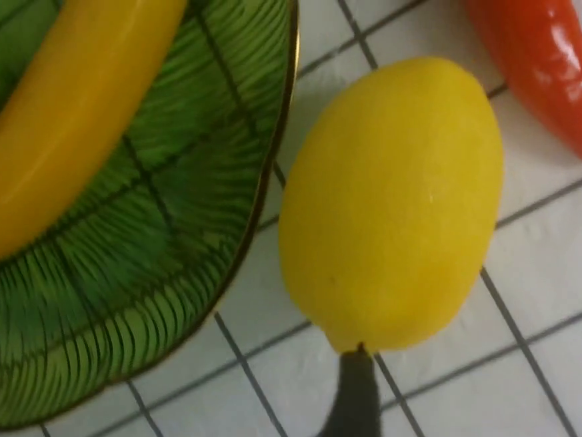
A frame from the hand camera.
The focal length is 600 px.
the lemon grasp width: 2.5 in
